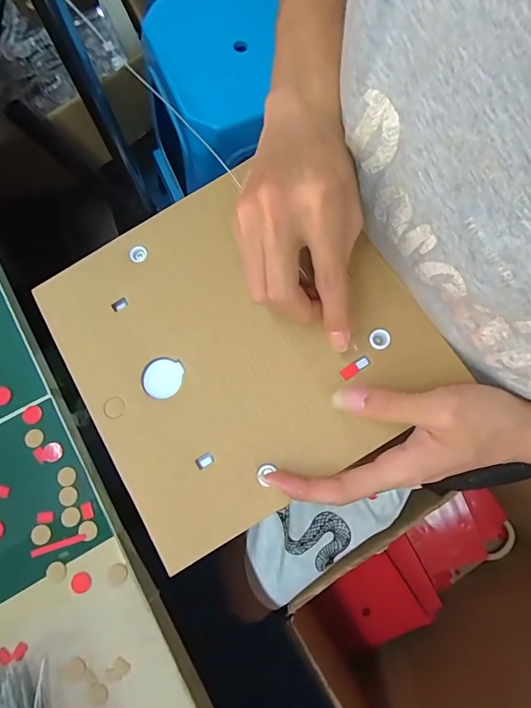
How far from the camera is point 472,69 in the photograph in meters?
0.149

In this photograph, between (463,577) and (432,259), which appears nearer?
(432,259)

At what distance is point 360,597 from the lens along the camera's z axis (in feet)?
2.967

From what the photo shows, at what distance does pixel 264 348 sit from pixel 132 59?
92.4cm

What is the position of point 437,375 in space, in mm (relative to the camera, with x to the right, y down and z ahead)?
(105, 13, 251)

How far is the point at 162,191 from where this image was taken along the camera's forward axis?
1182mm

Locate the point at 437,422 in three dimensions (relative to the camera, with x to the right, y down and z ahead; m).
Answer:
(0.093, 0.037, 0.222)

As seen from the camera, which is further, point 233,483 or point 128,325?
point 128,325

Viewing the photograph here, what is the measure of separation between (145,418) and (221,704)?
101.4 cm

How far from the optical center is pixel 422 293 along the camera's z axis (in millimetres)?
248

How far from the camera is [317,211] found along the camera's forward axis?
0.674 ft

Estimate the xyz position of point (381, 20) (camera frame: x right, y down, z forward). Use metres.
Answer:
(0.049, -0.139, 0.171)

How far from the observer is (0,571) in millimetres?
295

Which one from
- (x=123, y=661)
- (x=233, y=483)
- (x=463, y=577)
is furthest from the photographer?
(x=463, y=577)

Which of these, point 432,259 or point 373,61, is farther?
point 432,259

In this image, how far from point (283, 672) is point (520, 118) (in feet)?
3.947

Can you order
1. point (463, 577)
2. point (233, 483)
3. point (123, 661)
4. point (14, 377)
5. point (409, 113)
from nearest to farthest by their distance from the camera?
point (409, 113) → point (233, 483) → point (123, 661) → point (14, 377) → point (463, 577)

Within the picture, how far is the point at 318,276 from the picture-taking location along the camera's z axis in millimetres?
225

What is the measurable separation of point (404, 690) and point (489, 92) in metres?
0.939

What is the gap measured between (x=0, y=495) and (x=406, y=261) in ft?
1.079

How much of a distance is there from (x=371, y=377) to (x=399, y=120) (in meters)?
0.140

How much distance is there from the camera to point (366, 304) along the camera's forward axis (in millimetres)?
270

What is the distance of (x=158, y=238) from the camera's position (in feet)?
0.985
